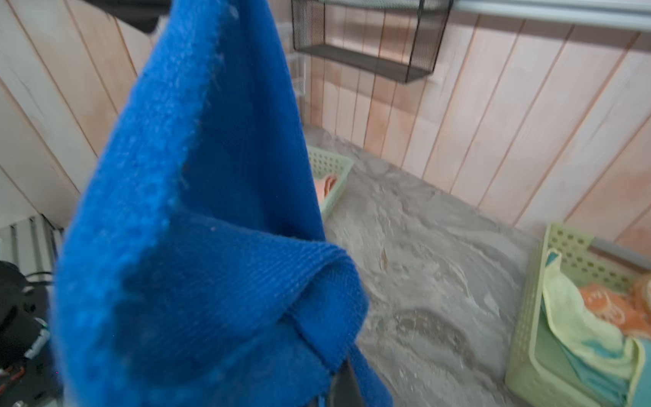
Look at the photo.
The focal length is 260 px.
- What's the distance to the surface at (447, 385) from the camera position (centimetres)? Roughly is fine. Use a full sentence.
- The camera sees the surface at (447, 385) at a depth of 36 centimetres.
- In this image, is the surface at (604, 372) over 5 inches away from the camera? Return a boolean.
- true
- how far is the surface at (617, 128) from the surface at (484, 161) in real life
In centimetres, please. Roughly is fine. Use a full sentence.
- The vector from the surface at (484, 161) to the surface at (617, 128) has a length of 20 centimetres.
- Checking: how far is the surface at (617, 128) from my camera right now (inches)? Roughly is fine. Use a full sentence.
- Looking through the camera, the surface at (617, 128) is about 16 inches away.
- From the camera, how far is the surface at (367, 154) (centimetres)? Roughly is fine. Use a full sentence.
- Measured from the camera, the surface at (367, 154) is 77 centimetres away.
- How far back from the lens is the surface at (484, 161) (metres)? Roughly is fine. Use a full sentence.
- The distance between the lens and the surface at (484, 161) is 0.57 metres.
